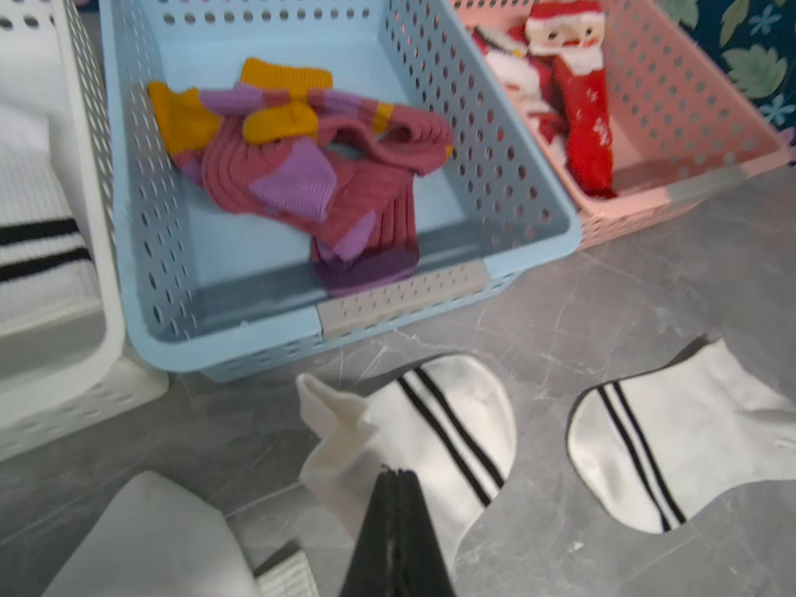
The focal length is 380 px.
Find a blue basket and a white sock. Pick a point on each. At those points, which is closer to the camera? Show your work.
Blue basket: pixel (229, 309), depth ≈ 22.7 cm
White sock: pixel (681, 433), depth ≈ 25.4 cm
Depths: 22.7 < 25.4
Closer: blue basket
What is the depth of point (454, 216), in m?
0.291
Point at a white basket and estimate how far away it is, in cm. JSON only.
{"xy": [20, 64], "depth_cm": 26.5}
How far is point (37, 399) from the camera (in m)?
0.122
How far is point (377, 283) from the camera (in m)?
0.241
